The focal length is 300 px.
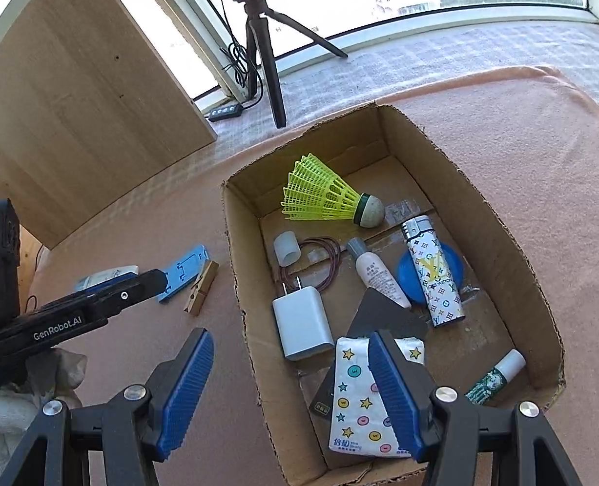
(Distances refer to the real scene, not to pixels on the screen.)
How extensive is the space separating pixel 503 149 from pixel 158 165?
1.616ft

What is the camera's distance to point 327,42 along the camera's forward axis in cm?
39.3

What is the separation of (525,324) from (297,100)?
0.399m

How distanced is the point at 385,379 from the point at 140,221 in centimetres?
43.6

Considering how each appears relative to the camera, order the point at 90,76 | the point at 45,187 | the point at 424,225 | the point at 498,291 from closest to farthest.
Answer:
the point at 498,291, the point at 424,225, the point at 90,76, the point at 45,187

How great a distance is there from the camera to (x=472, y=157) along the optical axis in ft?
0.822

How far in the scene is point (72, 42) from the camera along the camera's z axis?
0.269 metres

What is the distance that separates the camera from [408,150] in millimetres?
240

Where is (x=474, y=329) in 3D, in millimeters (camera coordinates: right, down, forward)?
(122, 58, 177)

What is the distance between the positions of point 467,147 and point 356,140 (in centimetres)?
11.5

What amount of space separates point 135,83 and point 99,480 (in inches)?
21.46

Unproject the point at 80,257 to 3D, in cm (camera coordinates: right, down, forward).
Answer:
(-41.9, 2.4, 46.7)

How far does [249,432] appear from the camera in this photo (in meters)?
0.207

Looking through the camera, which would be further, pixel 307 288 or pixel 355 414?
pixel 307 288

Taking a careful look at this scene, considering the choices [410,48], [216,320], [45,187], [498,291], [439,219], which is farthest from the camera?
[45,187]

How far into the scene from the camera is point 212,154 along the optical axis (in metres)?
0.426

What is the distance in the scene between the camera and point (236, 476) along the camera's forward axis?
0.189 metres

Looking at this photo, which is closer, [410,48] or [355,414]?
[355,414]

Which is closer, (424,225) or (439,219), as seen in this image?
(424,225)

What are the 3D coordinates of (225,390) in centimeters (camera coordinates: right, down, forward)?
(-6.3, 12.8, 23.3)

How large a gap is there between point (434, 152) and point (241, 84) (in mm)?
368

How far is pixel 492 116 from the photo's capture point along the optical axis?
0.262 meters

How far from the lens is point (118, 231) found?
1.433 ft
